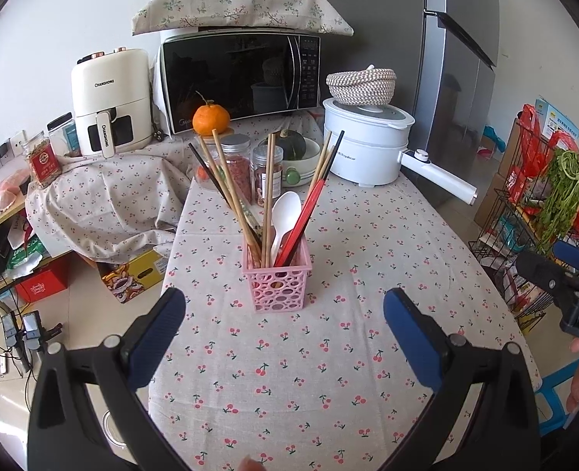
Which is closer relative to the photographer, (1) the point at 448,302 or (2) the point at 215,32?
(1) the point at 448,302

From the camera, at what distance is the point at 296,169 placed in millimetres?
498

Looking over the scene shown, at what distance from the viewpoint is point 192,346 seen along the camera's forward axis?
0.898 feet

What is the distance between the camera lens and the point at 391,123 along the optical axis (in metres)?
0.426

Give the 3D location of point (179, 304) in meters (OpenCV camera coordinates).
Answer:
(-0.051, 0.033, 0.099)

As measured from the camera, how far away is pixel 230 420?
0.206 meters

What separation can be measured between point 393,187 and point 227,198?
0.469 metres

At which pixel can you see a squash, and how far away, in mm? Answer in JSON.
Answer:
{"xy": [294, 151], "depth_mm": 508}

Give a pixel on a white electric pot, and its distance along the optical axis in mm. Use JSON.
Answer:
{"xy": [365, 143], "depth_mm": 474}

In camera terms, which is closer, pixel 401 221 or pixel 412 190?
pixel 401 221

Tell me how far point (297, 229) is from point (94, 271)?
2.904ft

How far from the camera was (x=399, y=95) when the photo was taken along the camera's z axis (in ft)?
1.894

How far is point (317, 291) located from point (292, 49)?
60.8 centimetres

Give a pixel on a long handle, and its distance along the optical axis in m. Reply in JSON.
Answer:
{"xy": [440, 176], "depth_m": 0.436}

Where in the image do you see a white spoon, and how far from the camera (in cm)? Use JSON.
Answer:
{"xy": [284, 216], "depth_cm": 29.2}

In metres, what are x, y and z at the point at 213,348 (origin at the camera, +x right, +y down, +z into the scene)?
(-0.098, 0.150, 0.276)

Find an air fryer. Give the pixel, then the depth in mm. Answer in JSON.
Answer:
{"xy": [109, 100], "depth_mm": 383}

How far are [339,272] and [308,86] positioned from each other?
556 millimetres

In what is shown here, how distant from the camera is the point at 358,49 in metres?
0.599

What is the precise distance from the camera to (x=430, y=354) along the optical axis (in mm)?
67

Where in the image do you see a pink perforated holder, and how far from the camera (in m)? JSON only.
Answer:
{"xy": [277, 286], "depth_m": 0.285}

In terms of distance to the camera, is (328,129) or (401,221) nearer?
(401,221)

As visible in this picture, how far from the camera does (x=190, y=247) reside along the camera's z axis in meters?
0.400
